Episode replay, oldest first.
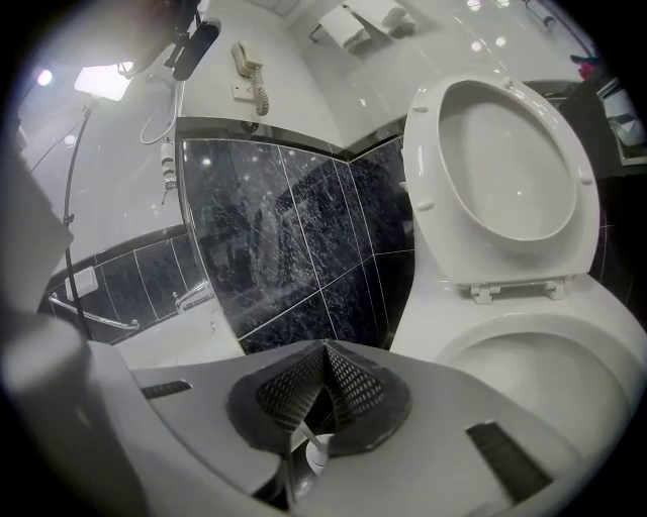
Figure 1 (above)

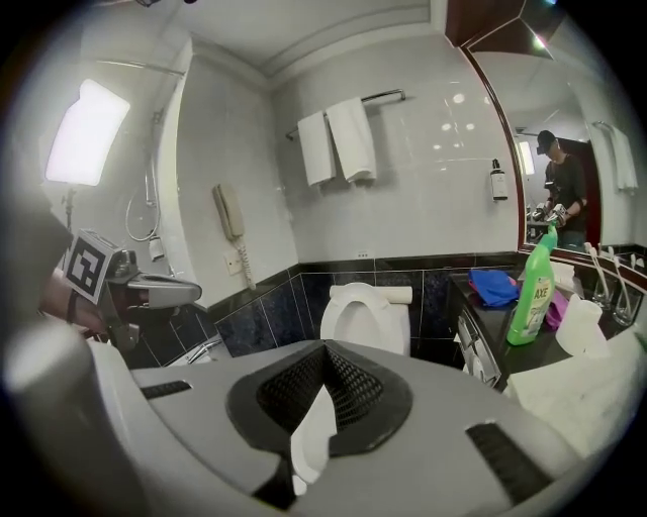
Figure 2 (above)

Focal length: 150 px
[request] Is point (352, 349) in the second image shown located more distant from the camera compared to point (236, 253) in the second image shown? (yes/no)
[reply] No
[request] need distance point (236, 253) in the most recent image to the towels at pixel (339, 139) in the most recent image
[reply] The distance is about 64.1 centimeters.
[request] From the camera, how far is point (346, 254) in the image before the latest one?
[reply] About 49.6 centimeters.
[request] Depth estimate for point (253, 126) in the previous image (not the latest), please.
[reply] 28.5 centimeters, roughly.
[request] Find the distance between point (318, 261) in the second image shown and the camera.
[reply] Around 86.8 centimeters.
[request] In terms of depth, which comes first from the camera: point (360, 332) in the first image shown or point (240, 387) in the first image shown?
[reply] Going with point (240, 387) in the first image shown.
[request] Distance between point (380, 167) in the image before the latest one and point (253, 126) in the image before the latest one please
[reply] Best guess: 43.6 centimeters.
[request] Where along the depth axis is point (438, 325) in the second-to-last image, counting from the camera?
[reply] Roughly 19.6 centimeters from the viewpoint.
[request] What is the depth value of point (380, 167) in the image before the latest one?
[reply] It's roughly 49.4 centimeters from the lens.
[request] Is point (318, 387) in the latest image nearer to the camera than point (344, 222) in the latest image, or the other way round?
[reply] Should be point (318, 387) in the latest image.
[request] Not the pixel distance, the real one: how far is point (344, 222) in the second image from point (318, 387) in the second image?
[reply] Approximately 71.6 centimeters.
